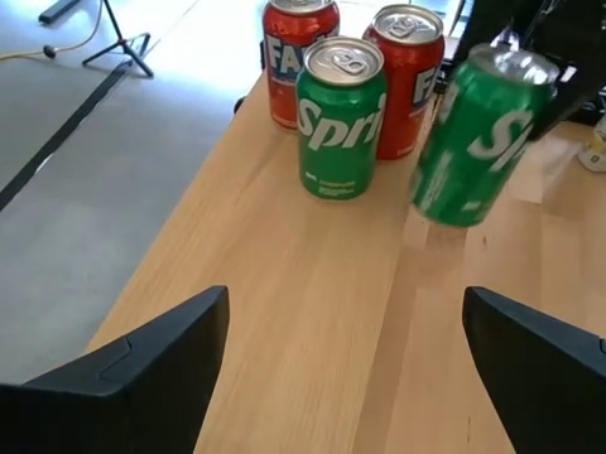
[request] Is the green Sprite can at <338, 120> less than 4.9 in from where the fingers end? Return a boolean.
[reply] false
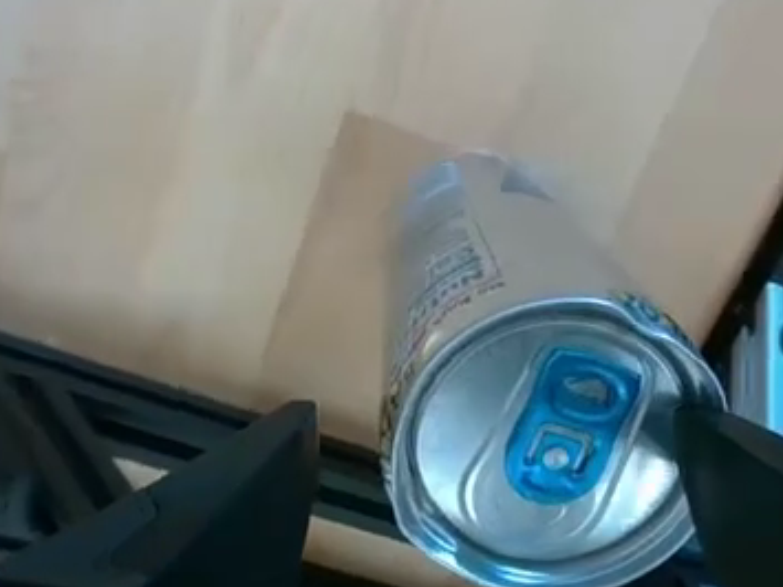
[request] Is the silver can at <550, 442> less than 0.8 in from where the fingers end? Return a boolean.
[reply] true
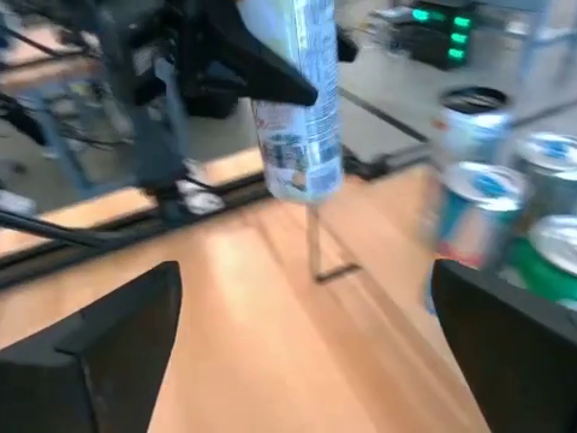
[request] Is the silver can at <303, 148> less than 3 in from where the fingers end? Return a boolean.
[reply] false
